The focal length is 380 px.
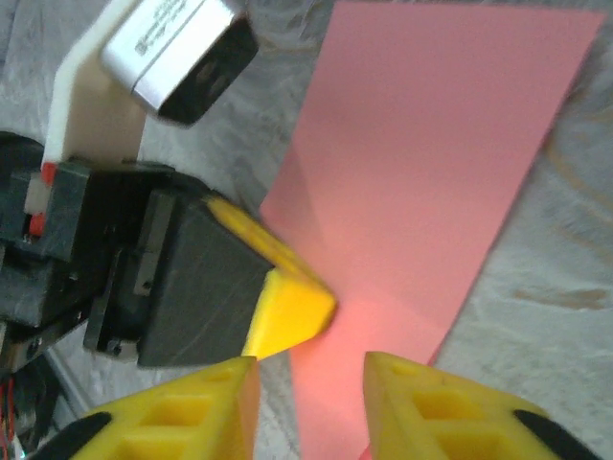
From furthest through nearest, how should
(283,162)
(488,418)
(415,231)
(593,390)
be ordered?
(283,162)
(415,231)
(593,390)
(488,418)

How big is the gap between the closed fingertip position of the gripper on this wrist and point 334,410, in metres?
0.07

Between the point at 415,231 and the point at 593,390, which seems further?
the point at 415,231

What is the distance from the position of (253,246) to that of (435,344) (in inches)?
2.76

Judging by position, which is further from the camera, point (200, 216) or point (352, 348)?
point (352, 348)

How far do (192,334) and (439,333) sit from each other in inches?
3.24

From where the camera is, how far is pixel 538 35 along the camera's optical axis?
0.12m

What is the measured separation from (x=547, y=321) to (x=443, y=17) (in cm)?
10.9

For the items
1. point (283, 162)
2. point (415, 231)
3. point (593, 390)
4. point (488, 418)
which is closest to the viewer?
point (488, 418)

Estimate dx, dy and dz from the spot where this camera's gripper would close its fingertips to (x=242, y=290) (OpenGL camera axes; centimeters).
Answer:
(-2.2, 1.6, -2.7)

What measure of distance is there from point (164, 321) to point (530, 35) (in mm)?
148

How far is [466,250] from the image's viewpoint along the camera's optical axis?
124 millimetres

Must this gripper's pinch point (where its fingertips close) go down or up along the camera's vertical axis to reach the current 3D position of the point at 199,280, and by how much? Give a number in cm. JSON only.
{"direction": "up", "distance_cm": 2.0}

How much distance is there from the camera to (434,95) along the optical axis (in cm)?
13.5

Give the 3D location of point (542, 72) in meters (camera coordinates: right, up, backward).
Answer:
(0.073, 0.049, -0.115)

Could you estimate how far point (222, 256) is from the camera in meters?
0.12

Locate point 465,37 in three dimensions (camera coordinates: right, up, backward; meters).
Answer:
(0.055, 0.067, -0.130)

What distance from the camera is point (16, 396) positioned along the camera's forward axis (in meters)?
0.33

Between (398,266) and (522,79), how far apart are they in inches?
2.89

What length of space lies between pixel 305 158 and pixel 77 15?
32.9cm

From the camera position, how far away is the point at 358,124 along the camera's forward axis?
0.15 meters

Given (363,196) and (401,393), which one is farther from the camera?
(363,196)

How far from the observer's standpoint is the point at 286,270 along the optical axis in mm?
130

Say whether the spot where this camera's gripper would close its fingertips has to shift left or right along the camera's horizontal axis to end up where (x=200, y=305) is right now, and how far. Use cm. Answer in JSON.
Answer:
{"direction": "left", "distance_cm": 3.6}

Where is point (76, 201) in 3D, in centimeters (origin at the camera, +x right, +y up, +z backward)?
(-5.8, 0.7, -9.3)

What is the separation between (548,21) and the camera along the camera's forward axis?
115 millimetres

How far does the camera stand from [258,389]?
0.09 meters
